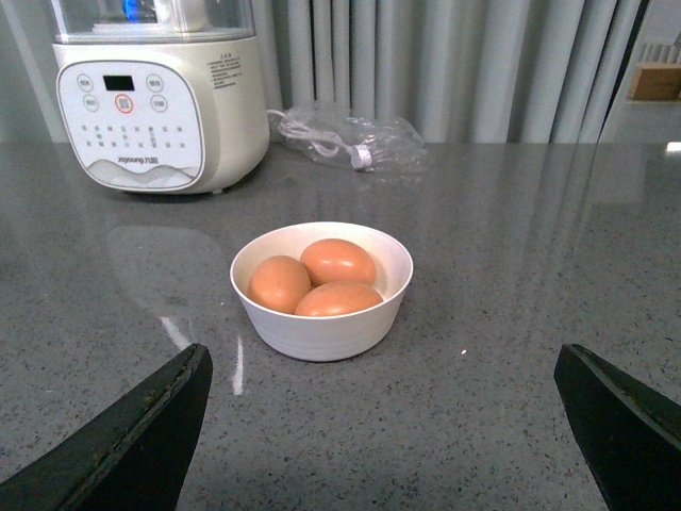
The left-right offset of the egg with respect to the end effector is 1.0 centimetres left.
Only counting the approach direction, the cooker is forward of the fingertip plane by 35.6 centimetres.
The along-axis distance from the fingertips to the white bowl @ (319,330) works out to 10.6 centimetres.
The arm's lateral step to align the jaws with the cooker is 18.7 centimetres left.
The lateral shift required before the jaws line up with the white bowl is 2.0 centimetres left.
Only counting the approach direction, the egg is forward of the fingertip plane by 17.6 centimetres.
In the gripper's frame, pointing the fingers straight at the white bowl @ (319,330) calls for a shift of 2.0 centimetres left and 8.0 centimetres down.
